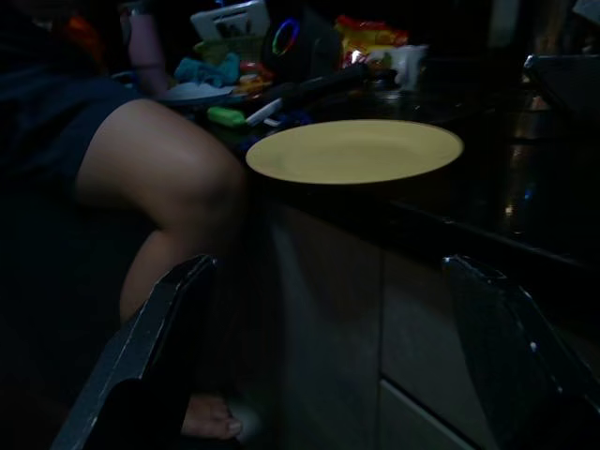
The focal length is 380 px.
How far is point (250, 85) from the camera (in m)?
0.818
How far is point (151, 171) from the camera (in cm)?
44.2
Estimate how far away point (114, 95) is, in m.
0.489
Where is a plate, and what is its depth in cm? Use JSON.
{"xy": [344, 152], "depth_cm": 43.6}
